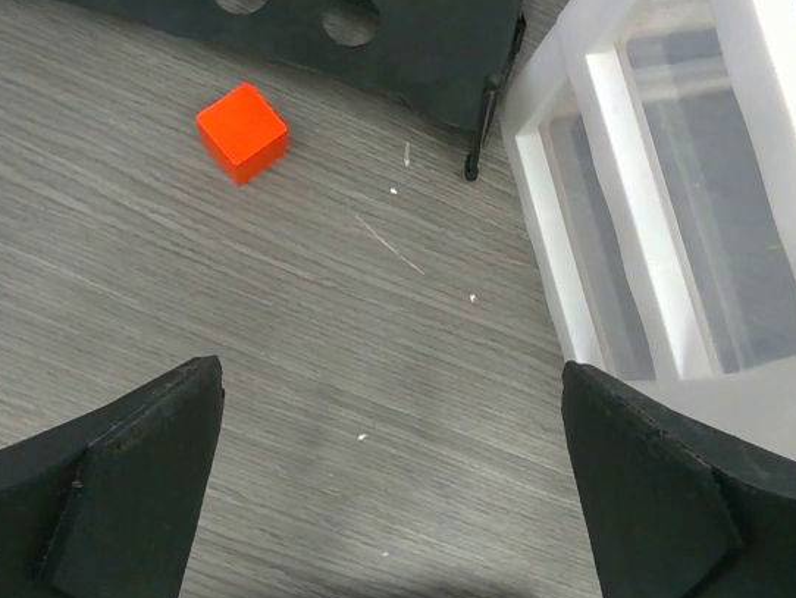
- The small orange cube — how wide is it in reality? Spell it out.
- Three centimetres
- At what distance from the camera does the small orange cube appear? Spell it out.
- Twenty-three centimetres
